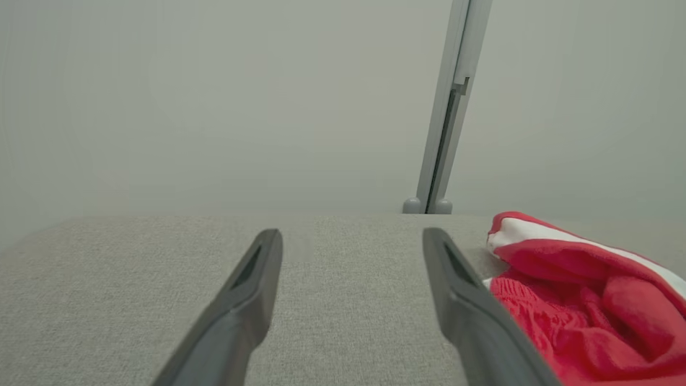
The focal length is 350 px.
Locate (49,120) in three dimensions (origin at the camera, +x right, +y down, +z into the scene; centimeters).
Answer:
(-52.9, -13.0, 65.7)

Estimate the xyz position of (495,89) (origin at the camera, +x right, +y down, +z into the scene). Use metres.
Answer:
(0.298, -0.201, 0.685)

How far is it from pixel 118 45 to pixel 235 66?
191 millimetres

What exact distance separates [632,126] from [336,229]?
0.722 m

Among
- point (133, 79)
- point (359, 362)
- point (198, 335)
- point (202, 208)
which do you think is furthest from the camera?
point (202, 208)

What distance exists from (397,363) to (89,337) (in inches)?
8.33

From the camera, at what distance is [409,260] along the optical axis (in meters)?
0.339

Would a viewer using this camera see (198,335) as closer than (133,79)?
Yes

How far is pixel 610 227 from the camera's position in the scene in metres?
0.451

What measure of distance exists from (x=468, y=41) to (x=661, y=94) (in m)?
0.431

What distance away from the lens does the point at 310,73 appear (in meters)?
0.654

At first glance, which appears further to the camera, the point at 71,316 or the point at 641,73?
the point at 641,73

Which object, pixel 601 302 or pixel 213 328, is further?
pixel 601 302

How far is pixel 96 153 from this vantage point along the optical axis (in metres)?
0.690

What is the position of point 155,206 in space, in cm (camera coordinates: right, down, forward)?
(-38.8, 2.9, 75.1)

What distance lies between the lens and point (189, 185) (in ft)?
2.409

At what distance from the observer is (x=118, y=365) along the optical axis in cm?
22.0

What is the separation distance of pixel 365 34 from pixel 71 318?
0.578 metres

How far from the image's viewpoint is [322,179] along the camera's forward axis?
74.6cm

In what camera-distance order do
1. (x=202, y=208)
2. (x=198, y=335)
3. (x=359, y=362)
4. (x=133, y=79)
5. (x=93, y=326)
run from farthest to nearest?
1. (x=202, y=208)
2. (x=133, y=79)
3. (x=93, y=326)
4. (x=359, y=362)
5. (x=198, y=335)

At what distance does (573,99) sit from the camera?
27.26 inches

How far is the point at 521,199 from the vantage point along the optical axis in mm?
788

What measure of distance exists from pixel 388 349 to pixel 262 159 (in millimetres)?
547
